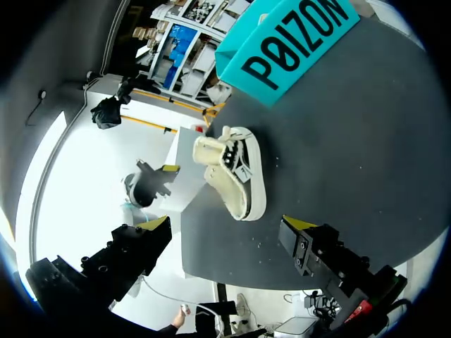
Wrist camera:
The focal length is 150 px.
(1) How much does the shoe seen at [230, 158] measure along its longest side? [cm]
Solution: 19.0
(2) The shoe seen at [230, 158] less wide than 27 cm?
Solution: Yes.
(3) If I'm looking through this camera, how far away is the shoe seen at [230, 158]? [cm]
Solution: 30.5
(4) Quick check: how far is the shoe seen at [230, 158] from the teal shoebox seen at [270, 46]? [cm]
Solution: 25.4
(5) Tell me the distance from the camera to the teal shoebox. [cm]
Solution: 21.5
